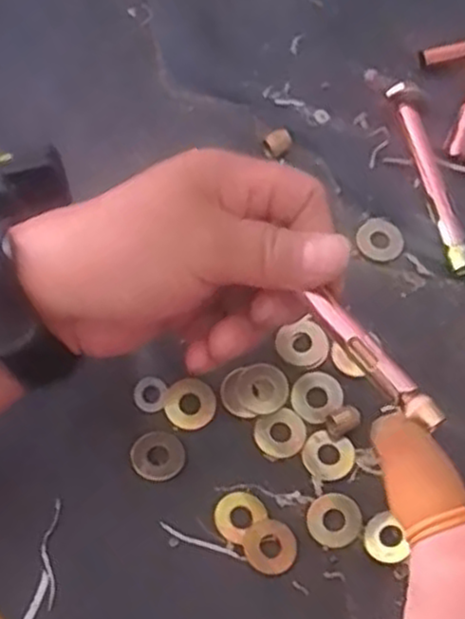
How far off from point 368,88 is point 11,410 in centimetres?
25.7

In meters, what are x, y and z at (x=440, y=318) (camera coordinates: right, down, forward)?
(0.104, 0.006, 0.379)

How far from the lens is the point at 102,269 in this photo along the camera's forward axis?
0.258 m

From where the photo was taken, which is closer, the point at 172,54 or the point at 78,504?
the point at 78,504

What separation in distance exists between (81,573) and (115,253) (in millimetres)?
149

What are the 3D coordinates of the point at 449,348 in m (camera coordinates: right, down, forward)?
(0.106, 0.021, 0.371)

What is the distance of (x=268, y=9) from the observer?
448mm

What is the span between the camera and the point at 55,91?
42.5cm

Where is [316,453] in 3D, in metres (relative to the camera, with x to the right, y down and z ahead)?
(0.039, 0.069, 0.345)

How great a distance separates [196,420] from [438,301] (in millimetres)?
138

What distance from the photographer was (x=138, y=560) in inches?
12.47

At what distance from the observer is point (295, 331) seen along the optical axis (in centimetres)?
36.6

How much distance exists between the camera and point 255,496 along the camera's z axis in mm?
335

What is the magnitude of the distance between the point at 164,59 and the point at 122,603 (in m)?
0.294

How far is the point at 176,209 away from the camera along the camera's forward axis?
26.1 cm

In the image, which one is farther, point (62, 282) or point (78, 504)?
point (78, 504)

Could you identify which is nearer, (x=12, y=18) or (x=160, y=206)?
(x=160, y=206)

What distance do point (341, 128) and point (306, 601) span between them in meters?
0.248

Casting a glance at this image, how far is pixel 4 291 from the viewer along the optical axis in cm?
24.4

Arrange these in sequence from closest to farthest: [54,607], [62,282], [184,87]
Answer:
[62,282], [54,607], [184,87]

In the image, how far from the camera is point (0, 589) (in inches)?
12.18

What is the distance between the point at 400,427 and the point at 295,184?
0.103m

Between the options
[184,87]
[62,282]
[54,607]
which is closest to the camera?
[62,282]
